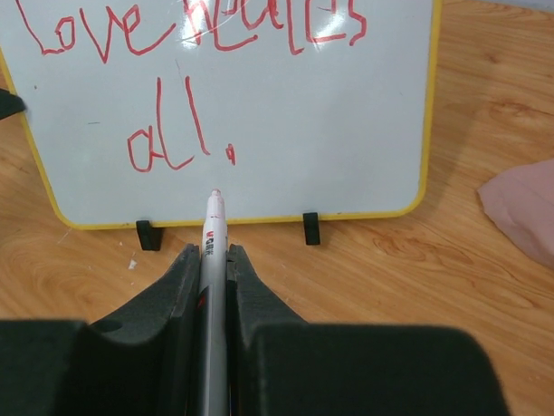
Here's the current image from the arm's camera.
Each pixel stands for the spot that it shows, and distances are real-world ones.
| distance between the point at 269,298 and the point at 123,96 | 28.2 cm |
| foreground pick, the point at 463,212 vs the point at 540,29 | The point at 463,212 |
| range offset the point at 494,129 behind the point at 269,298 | 31.6 cm |
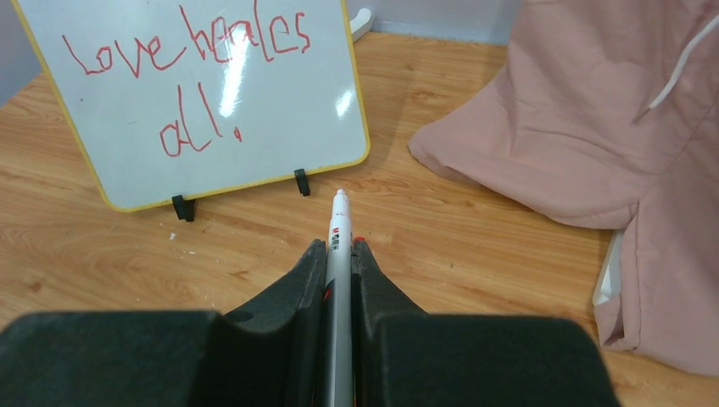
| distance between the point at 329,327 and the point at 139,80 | 43.6 cm |
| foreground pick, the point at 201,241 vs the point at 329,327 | The point at 329,327 |
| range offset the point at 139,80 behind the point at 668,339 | 9.4 cm |
